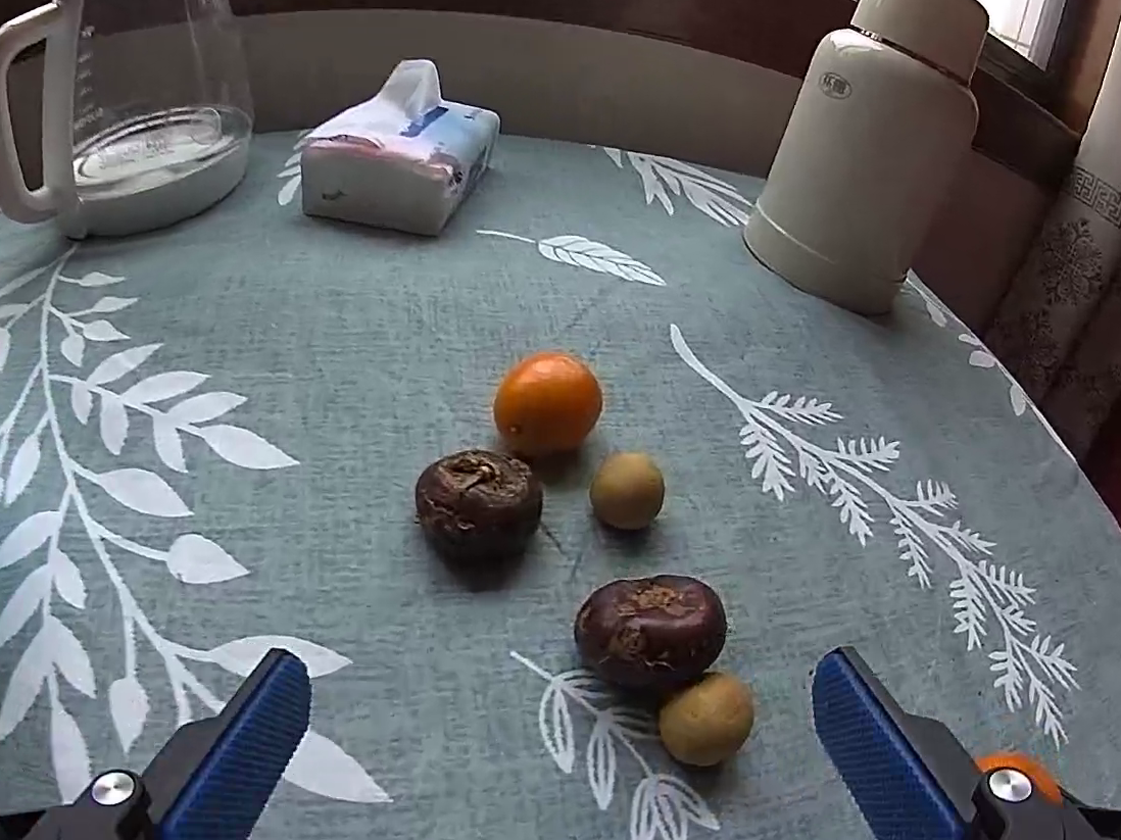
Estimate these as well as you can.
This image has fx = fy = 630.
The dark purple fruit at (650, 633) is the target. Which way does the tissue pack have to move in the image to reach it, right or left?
right

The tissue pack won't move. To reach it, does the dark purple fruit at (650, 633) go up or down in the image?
up

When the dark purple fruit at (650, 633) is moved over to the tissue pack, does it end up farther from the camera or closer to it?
farther

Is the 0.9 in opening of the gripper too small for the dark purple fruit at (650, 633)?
yes

